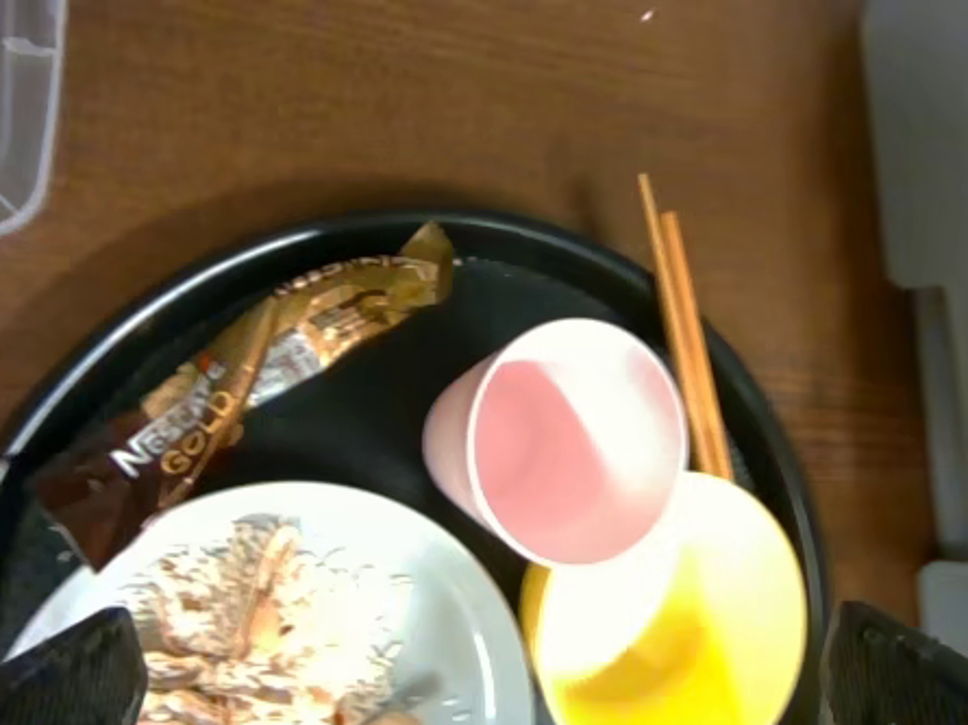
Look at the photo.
With the camera held level facing north, which way from centre lies the brown wrapper, west or east?
[1] east [2] west
2
Does the round black tray near 336,432 come after or before the image centre in a left-to-right scan?
[1] after [2] before
2
